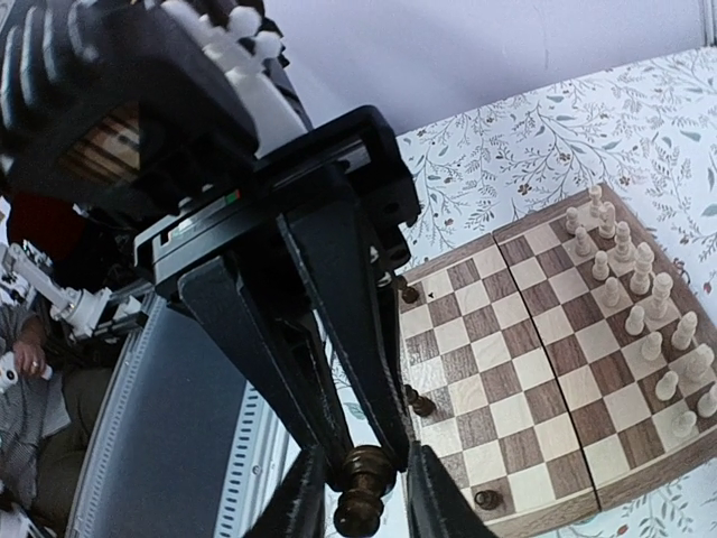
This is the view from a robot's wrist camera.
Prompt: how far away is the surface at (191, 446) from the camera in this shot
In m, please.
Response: approx. 0.448 m

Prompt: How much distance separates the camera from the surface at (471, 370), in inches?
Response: approx. 12.2 in

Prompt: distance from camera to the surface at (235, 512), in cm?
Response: approx. 35.3 cm

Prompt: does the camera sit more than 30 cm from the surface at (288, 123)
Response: no

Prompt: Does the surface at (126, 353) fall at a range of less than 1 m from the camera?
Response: yes

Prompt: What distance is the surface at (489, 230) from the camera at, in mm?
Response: approx. 426 mm

